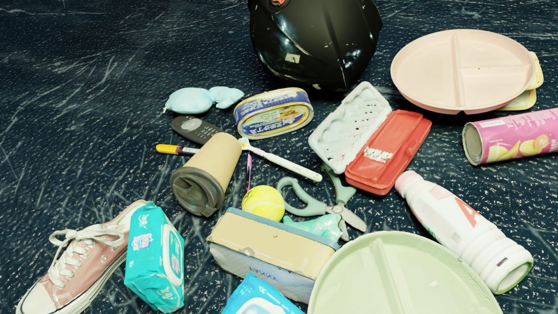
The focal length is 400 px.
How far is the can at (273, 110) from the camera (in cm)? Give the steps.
Edges: (236, 124), (311, 104)
Physical size parallel to the image plane ≈ 14.7 cm
Size in the image = √((311 - 236)² + (124 - 104)²) = 78 px
Depth = focal length × physical size / size in the image = 400 × 14.7 / 78 = 75.4 cm
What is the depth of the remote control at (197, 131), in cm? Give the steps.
Edges: (171, 123), (223, 131)
Physical size parallel to the image plane ≈ 10.5 cm
Size in the image = √((223 - 171)² + (131 - 123)²) = 53 px
Depth = focal length × physical size / size in the image = 400 × 10.5 / 53 = 79.2 cm
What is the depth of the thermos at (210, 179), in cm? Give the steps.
Edges: (179, 203), (241, 146)
Physical size parallel to the image plane ≈ 14.1 cm
Size in the image = √((241 - 179)² + (203 - 146)²) = 84 px
Depth = focal length × physical size / size in the image = 400 × 14.1 / 84 = 67.1 cm
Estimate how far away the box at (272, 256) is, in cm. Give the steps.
Edges: (213, 227), (319, 273)
Physical size parallel to the image plane ≈ 15.2 cm
Size in the image = √((319 - 213)² + (273 - 227)²) = 116 px
Depth = focal length × physical size / size in the image = 400 × 15.2 / 116 = 52.4 cm
